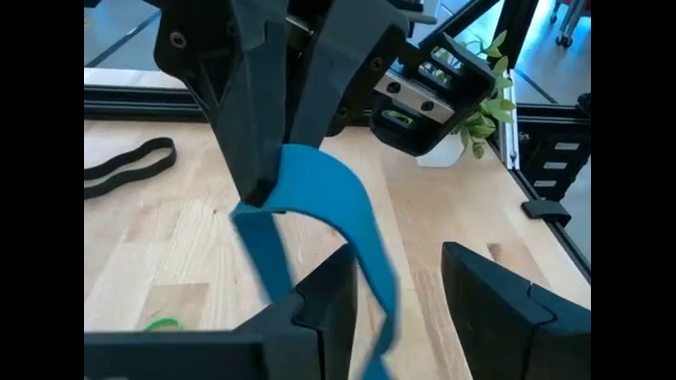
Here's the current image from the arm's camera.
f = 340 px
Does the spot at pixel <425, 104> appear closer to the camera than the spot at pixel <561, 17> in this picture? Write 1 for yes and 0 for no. 1
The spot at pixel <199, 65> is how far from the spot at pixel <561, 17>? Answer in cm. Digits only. 493.0
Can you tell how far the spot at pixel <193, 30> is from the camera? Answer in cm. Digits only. 11.4
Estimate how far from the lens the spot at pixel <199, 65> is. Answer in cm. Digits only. 11.7
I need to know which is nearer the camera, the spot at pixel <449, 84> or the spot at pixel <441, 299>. spot at pixel <449, 84>
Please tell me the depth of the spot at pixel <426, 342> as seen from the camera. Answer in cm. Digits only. 27.5
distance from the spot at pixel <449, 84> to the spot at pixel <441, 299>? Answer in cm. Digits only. 21.3
